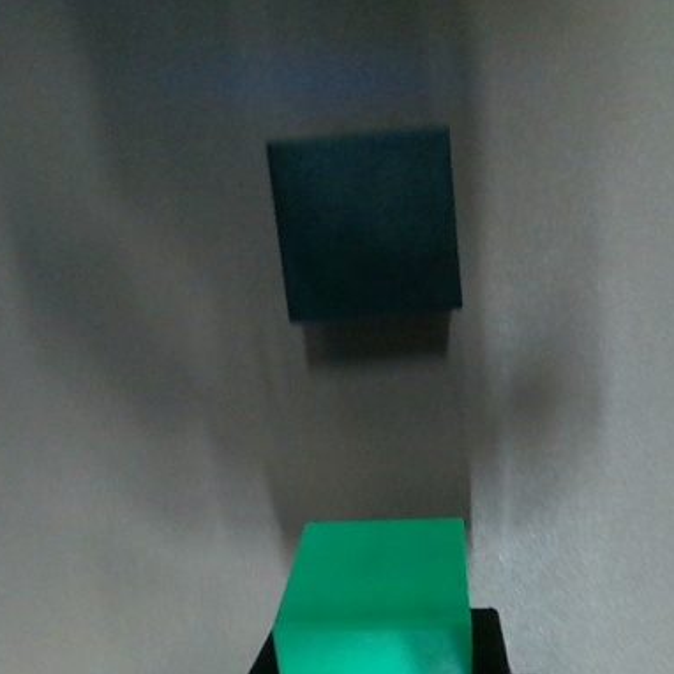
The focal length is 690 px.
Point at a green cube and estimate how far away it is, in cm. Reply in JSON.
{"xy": [371, 636], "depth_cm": 12.4}
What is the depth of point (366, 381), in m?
0.174
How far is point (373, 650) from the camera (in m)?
0.125
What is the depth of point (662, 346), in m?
0.172
